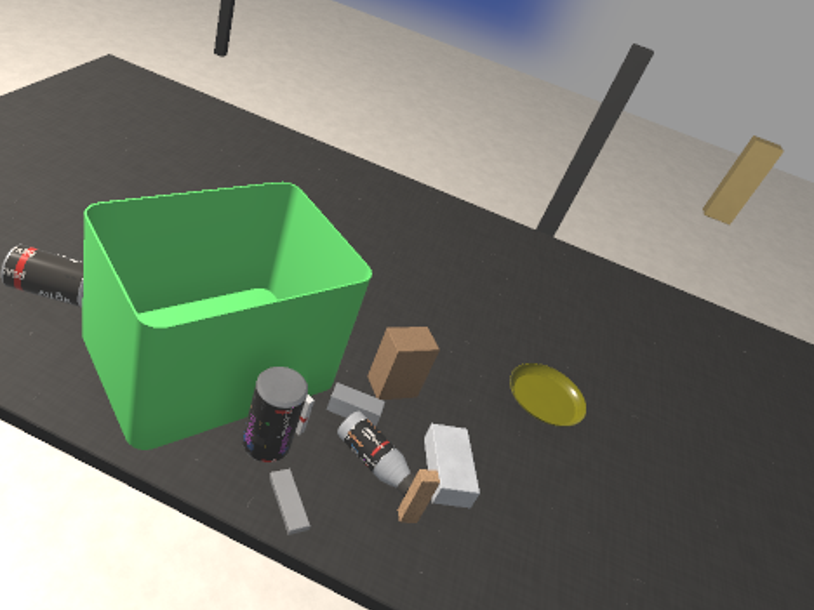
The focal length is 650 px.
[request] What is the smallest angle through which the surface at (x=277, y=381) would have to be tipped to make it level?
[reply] 0 deg
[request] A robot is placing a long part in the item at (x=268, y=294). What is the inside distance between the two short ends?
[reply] 31.4 cm
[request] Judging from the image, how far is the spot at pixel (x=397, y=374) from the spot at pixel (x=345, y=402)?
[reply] 9.0 cm
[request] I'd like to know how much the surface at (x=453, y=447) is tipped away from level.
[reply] 0 deg
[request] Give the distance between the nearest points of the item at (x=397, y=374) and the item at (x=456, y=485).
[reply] 7.5 cm
